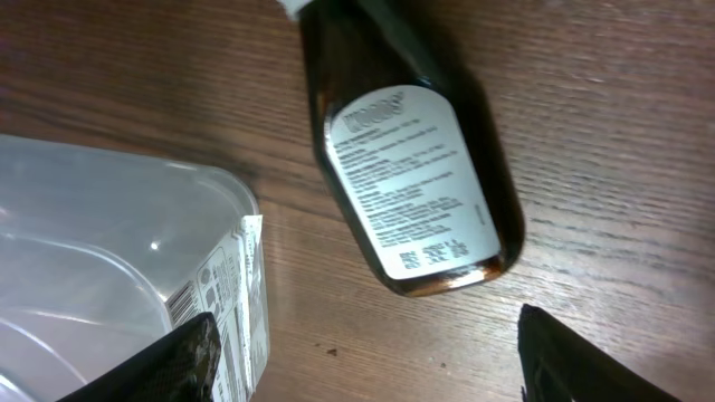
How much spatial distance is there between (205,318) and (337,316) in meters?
0.10

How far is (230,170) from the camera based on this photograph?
0.495ft

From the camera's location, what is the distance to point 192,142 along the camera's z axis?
0.488 feet

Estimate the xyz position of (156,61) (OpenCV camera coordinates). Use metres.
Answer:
(-0.075, -0.052, 0.137)

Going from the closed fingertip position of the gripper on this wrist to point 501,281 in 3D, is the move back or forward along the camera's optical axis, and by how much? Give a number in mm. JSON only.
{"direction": "forward", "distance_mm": 51}

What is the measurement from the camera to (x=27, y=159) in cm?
16.5

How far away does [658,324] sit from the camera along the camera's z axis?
139mm

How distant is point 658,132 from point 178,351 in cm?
14.5

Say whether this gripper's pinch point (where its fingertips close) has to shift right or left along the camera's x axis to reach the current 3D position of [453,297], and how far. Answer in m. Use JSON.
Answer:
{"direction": "right", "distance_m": 0.042}

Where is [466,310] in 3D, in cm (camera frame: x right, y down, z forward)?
(4.8, 4.8, 15.6)

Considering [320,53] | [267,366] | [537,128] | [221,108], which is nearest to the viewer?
[320,53]

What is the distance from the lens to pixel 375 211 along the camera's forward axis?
0.11 metres

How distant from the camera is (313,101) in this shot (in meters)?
0.10

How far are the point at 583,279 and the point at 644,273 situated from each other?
2.0 centimetres

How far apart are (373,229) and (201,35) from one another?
93 millimetres

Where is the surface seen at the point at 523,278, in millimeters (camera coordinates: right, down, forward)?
(67, 31, 143)

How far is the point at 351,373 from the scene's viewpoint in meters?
0.19

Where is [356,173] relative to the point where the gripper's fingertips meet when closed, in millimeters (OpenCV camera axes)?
(1, -42, 7)

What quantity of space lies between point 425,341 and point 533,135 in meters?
0.10

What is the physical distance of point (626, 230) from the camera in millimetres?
127

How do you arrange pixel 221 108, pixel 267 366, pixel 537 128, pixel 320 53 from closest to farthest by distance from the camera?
1. pixel 320 53
2. pixel 537 128
3. pixel 221 108
4. pixel 267 366

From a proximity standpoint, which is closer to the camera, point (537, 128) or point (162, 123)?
point (537, 128)

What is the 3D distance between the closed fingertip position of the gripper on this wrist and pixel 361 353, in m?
0.10

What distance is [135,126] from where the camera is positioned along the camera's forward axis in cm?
15.1

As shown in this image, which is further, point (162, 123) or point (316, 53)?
point (162, 123)

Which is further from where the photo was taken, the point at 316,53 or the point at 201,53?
the point at 201,53

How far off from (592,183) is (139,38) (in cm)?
17.1
